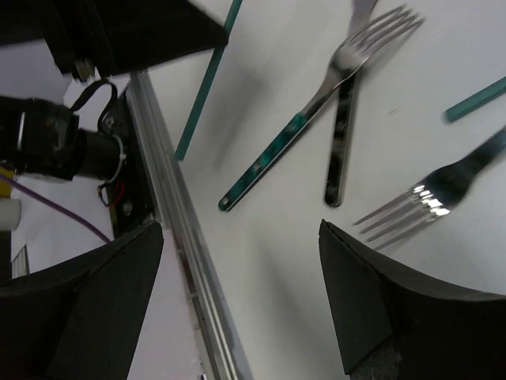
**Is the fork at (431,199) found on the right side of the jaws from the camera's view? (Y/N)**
Y

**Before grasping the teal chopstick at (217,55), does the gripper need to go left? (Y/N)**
Y

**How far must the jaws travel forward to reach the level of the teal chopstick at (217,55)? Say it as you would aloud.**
Five inches

